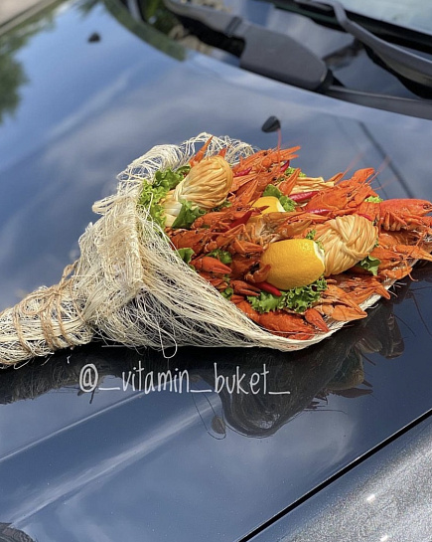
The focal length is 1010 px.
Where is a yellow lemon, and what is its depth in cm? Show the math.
Location: (293, 263)
Edges: (263, 265), (323, 259)
Size in the image = √((323 - 263)² + (265 - 259)²) = 60 px
True size ≈ 6.6 cm
Distance from the camera = focal length · true size / size in the image = 1010 · 6.6 / 60 = 111.1 cm
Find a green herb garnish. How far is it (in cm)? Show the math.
Location: (290, 298)
Edges: (252, 306), (326, 288)
Size in the image = √((326 - 252)² + (306 - 288)²) = 76 px
True size ≈ 8.6 cm
Distance from the camera = focal length · true size / size in the image = 1010 · 8.6 / 76 = 114.3 cm
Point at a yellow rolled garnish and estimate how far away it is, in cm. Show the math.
Location: (201, 187)
Edges: (166, 213), (229, 166)
Size in the image = √((229 - 166)² + (213 - 166)²) = 79 px
True size ≈ 8.8 cm
Distance from the camera = focal length · true size / size in the image = 1010 · 8.8 / 79 = 112.5 cm
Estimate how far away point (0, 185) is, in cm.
146.2
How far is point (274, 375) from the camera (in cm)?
116.8
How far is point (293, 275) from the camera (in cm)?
112.1
